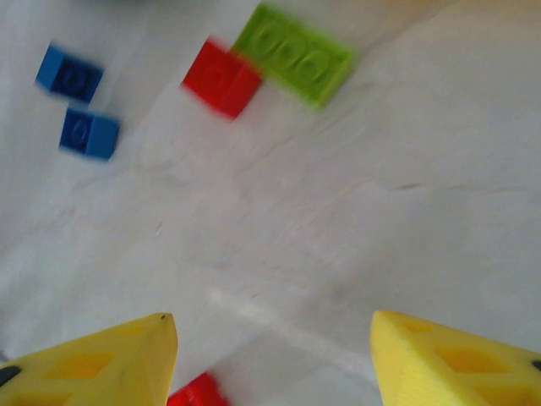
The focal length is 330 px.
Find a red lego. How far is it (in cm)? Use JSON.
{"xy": [221, 78], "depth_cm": 18.0}
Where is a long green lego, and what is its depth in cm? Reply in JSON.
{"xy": [292, 54], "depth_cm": 17.4}
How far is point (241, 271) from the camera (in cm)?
19.7
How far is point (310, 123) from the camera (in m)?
0.180
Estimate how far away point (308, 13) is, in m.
0.182
